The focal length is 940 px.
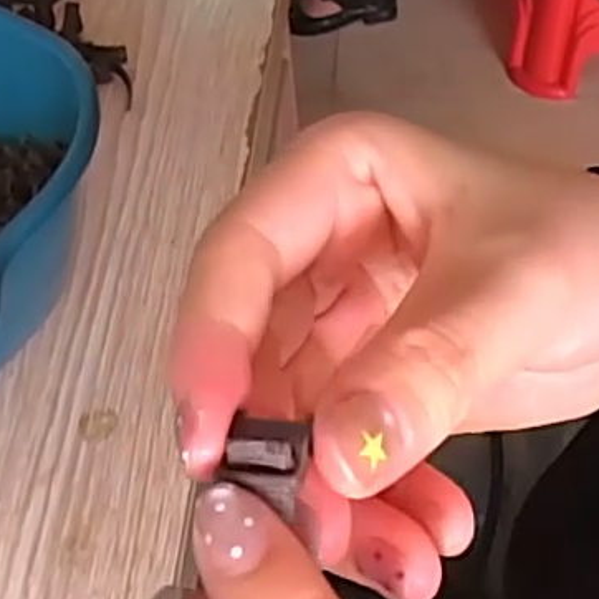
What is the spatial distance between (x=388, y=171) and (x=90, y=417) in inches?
7.08

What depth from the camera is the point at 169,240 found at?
0.355 m

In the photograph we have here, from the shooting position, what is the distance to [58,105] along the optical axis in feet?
1.016

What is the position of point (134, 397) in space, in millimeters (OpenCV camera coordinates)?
(-56, 33, 320)

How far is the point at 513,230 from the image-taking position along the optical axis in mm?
164

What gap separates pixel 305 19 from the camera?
5.016 ft

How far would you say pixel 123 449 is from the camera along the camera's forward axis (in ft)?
1.015

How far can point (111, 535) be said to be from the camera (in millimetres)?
292

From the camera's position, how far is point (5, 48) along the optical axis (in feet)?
1.058

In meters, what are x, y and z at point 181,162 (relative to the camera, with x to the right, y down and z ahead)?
(-0.049, -0.057, 0.383)

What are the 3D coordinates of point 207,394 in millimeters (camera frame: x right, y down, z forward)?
(-13, 13, 131)

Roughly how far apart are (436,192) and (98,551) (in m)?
0.174

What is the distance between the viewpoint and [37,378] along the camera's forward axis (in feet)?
1.081

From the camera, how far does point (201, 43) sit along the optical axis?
436mm
